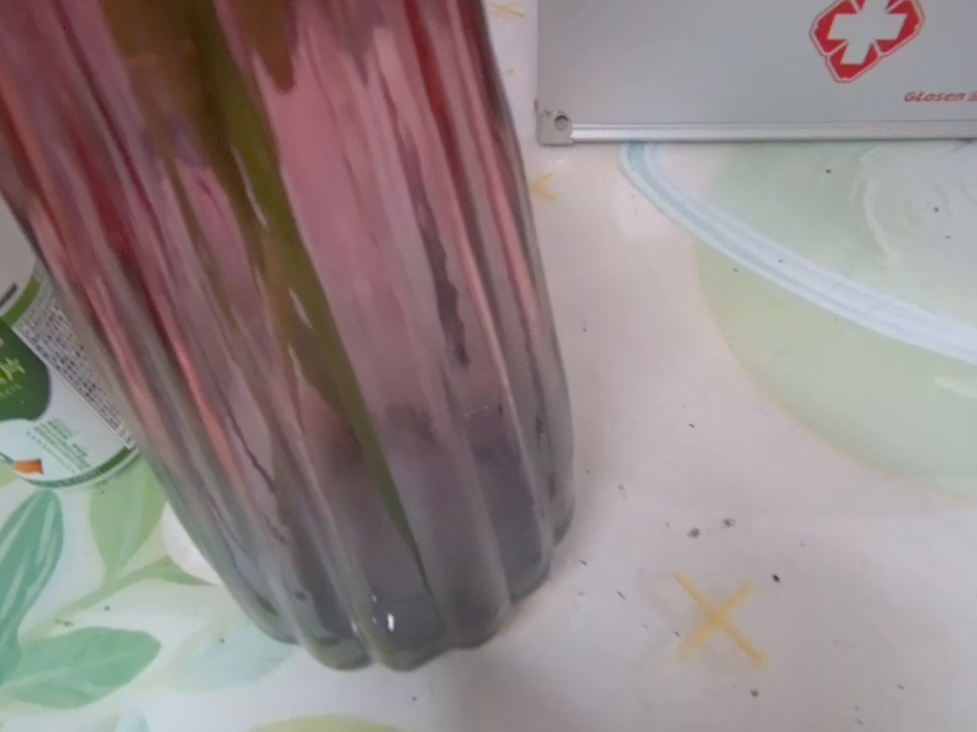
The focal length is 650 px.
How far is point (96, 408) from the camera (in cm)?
19.5
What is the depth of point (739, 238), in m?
0.257
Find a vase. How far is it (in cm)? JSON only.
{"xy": [205, 22], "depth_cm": 8.1}
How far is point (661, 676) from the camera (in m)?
0.179
